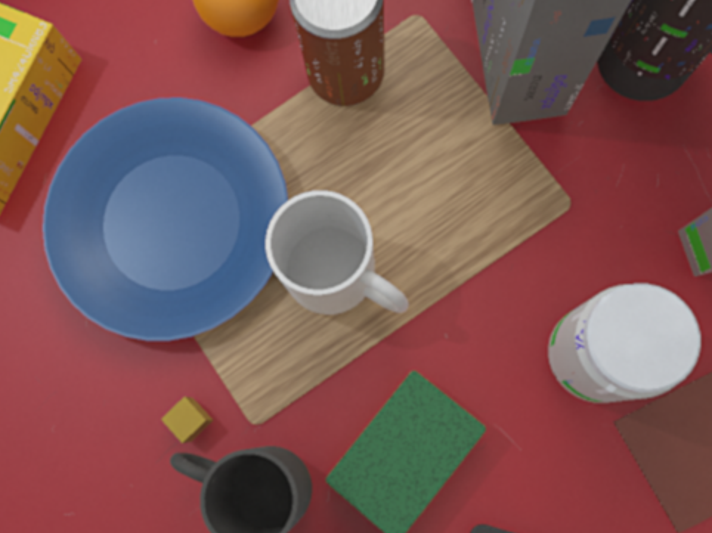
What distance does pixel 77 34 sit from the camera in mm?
672

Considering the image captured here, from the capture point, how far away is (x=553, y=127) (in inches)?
24.92

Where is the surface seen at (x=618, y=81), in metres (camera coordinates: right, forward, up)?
(0.210, 0.623, 0.148)

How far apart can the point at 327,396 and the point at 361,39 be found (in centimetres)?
27.1

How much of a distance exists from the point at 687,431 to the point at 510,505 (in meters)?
0.143

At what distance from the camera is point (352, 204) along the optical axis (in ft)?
1.729

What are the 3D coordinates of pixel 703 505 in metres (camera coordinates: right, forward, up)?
(0.255, 0.563, -0.176)

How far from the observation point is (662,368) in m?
0.478

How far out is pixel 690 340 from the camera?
18.94 inches

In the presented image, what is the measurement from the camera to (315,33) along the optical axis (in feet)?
1.731

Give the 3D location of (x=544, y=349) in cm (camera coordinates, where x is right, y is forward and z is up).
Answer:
(14.7, 59.5, -6.5)

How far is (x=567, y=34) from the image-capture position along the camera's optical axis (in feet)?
1.631

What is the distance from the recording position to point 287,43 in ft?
2.166

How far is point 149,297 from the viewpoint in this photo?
60.8 cm
